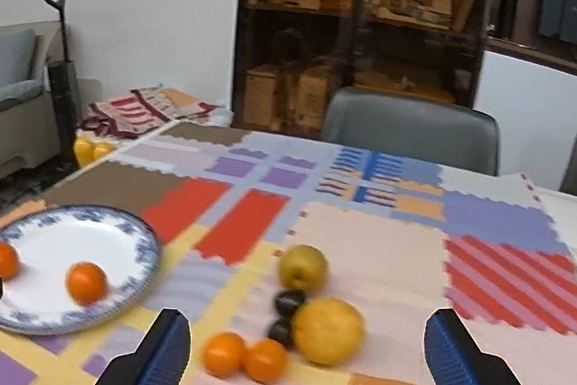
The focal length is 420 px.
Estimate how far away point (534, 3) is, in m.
1.29
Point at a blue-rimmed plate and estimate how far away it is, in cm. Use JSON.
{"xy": [56, 238], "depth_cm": 40.2}
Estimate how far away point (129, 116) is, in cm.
147.5
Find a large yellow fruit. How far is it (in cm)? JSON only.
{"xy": [328, 326], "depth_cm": 28.9}
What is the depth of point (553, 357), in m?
0.32
